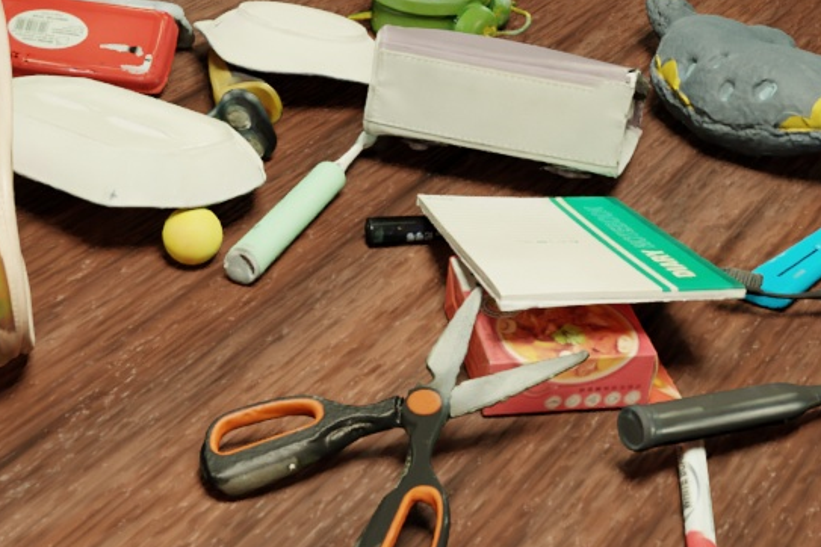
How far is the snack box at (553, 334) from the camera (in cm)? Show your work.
Edges: (464, 365), (663, 367)
Actual size ≈ 12.4 cm
Size in pixels = √((663 − 464)² + (367 − 365)²) = 199 px
Focal length ≈ 1390 px
Depth = focal length × actual size / size in pixels = 1390 × 12.4 / 199 = 86.6 cm
